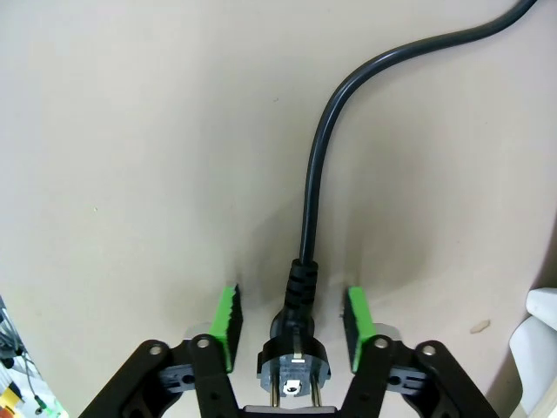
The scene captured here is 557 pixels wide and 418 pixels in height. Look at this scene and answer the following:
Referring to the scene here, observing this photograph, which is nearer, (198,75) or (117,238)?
(198,75)

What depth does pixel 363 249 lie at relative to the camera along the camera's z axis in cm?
15.1

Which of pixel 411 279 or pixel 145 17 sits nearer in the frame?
pixel 145 17

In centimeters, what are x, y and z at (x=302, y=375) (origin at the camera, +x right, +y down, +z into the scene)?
(1.0, 7.1, 12.8)

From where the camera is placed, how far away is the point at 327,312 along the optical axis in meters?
0.164

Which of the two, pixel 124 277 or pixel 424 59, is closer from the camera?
pixel 424 59

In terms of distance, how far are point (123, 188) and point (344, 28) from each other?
127mm

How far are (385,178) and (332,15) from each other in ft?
0.252

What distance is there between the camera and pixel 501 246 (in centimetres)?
14.8

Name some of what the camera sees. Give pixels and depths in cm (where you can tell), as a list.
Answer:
- cable (312, 201)
- worktop (130, 173): 14.1 cm

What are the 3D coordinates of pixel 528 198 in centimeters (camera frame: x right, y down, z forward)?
(14.0, -1.0, 13.8)

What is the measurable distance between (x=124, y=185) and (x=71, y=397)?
226 mm

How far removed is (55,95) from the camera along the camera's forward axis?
4.99 inches

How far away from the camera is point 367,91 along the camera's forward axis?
0.125m

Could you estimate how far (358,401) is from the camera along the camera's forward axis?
0.073 metres

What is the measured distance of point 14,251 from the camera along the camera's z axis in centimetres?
15.9

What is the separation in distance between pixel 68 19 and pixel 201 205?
12.4 cm

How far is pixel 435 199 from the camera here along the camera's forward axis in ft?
0.461
